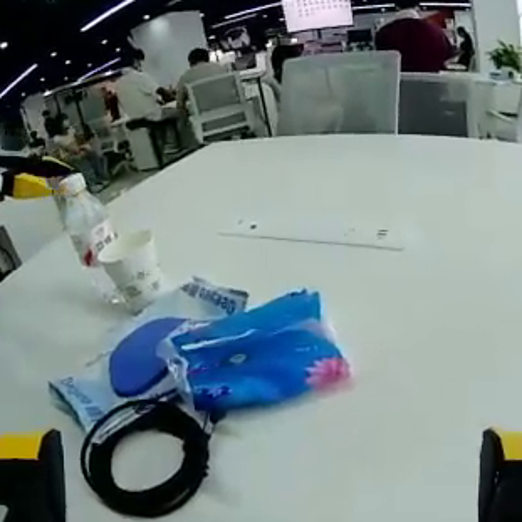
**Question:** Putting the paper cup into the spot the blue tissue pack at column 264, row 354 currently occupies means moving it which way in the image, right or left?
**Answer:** Right.

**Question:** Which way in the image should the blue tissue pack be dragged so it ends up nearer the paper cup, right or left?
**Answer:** Left.

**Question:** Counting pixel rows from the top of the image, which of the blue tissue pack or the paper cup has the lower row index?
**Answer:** The paper cup.

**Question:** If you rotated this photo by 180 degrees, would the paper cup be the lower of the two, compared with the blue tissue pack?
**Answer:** Yes.

